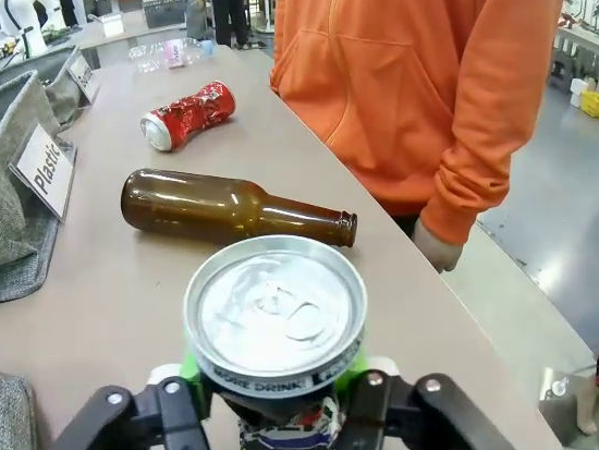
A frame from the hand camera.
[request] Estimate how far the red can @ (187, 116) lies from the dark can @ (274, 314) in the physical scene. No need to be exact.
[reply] about 0.40 m
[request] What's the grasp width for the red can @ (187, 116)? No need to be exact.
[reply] about 0.05 m
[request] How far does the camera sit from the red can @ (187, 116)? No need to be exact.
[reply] about 0.46 m
